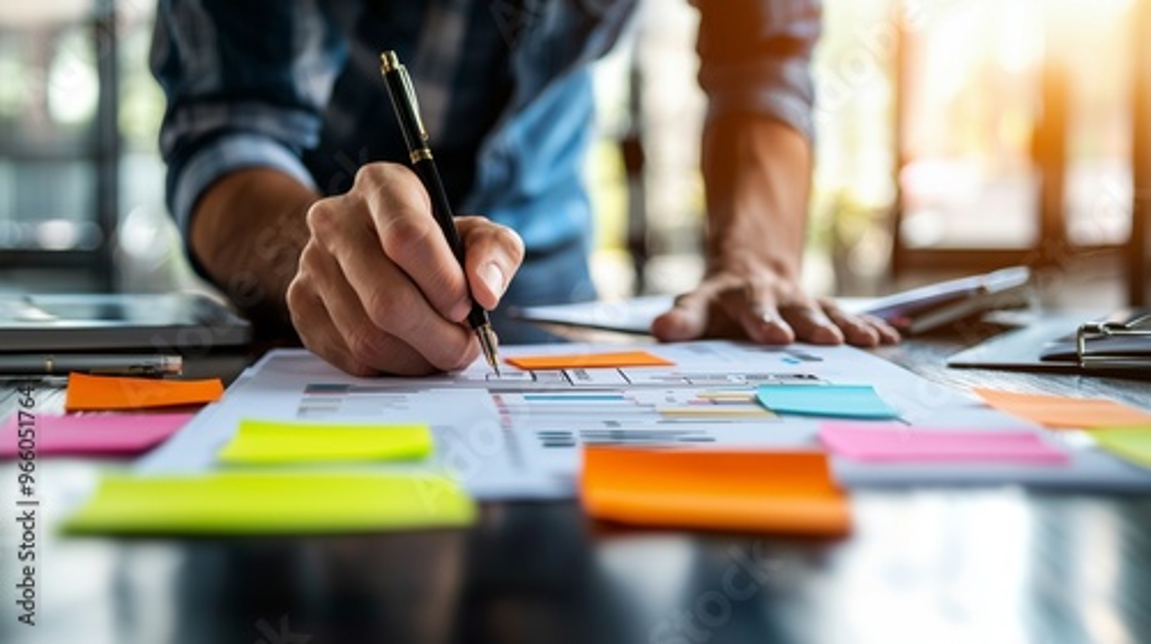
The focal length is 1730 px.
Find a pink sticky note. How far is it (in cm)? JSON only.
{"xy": [938, 445], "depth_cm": 44.5}
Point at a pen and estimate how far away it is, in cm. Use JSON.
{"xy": [431, 182], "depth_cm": 57.8}
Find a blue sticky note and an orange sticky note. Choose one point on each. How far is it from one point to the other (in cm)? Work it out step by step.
Blue sticky note: at (825, 401), depth ≈ 50.9 cm
Orange sticky note: at (714, 491), depth ≈ 40.1 cm
Gap in the image plane ≈ 4.4 cm
Depth gap = 50.9 - 40.1 = 10.8 cm
Distance = √(gap in the image plane² + depth gap²) = √(4.4² + 10.8²) = 11.7 cm
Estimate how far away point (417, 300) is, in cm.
55.5
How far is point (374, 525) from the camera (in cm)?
37.4
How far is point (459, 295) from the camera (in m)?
0.554
